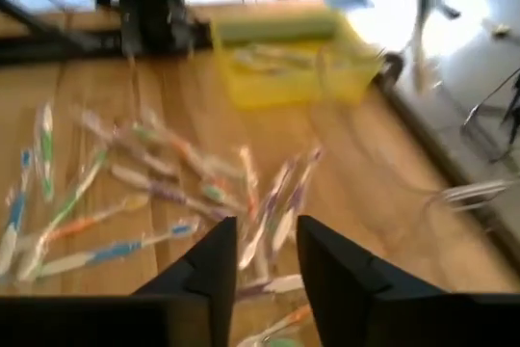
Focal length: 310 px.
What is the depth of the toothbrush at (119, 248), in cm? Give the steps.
True size ~ 17.1 cm
Endpoints: (39, 273), (197, 225)
Size in pixels = sqrt((197 - 39)**2 + (273 - 225)**2) = 165 px
Depth = focal length * true size / size in pixels = 310 * 17.1 / 165 = 32.1 cm
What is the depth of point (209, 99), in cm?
50.5
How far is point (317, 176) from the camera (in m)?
0.429
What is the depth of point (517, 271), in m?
0.365
